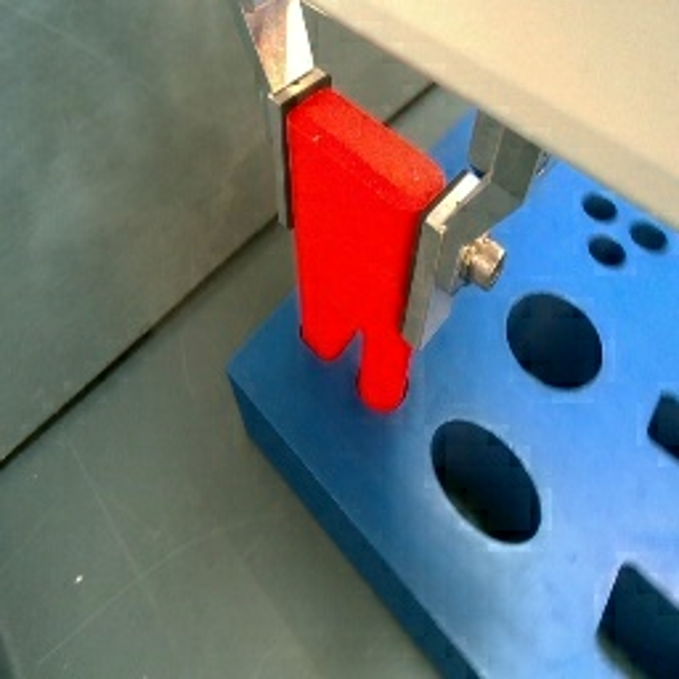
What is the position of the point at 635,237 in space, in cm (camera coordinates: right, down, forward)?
(17.0, -4.4, 23.1)

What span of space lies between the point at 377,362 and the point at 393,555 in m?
0.055

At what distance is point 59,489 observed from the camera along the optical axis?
0.725 feet

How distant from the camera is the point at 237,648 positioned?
18.5 centimetres

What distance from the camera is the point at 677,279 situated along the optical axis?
8.24 inches

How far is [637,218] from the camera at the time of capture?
0.752ft

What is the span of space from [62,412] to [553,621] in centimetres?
25.9

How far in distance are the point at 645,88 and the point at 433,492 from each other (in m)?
0.128

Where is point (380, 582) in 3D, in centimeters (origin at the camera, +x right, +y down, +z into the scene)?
(2.1, 7.6, 17.4)

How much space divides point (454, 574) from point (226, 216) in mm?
217

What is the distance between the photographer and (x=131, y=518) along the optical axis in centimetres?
21.3

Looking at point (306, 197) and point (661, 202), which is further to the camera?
point (306, 197)

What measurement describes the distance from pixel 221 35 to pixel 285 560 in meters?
0.248

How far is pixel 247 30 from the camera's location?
12.1 centimetres

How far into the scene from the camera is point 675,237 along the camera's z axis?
0.222 meters

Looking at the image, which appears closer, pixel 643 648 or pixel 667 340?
pixel 643 648

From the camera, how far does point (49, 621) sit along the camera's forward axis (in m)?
0.192

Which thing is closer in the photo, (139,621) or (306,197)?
(306,197)

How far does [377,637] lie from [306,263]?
0.129 metres

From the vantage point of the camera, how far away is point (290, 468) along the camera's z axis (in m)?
0.193

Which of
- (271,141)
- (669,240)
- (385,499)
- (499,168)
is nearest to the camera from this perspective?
(499,168)

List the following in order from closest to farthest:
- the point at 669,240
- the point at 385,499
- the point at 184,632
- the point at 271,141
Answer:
the point at 271,141
the point at 385,499
the point at 184,632
the point at 669,240

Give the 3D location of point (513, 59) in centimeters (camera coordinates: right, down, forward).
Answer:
(3.0, -3.5, 6.7)
